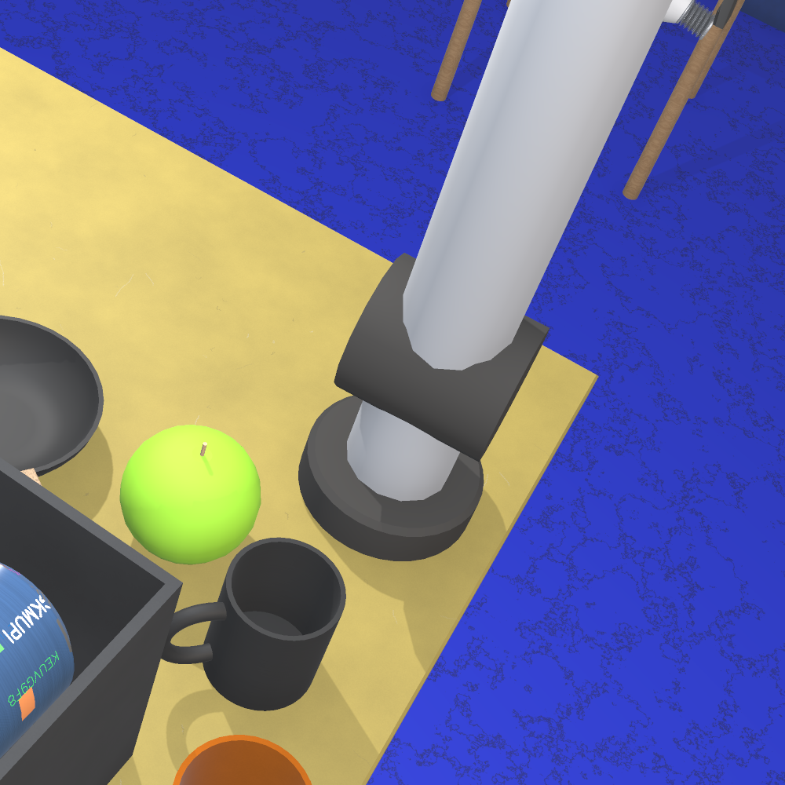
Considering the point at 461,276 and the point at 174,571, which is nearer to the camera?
the point at 461,276

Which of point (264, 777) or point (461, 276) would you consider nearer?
point (264, 777)

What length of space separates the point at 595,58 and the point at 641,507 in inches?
59.23

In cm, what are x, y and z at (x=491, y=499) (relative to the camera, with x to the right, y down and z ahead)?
(6.7, 7.3, 101.5)

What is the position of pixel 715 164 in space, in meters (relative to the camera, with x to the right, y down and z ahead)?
(0.591, -0.417, 2.740)

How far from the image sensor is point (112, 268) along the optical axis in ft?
3.487

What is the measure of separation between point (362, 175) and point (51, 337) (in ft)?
5.007

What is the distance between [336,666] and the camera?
0.895 metres

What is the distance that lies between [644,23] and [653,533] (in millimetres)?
1498

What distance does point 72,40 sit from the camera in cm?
247.6

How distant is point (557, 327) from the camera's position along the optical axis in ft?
7.641

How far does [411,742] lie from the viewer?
1.775 m

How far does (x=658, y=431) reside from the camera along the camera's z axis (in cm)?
223.7

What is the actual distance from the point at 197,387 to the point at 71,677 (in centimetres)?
32.8

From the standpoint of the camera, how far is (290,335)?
106.6cm

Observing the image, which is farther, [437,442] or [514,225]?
[437,442]

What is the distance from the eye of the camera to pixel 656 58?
9.599 feet
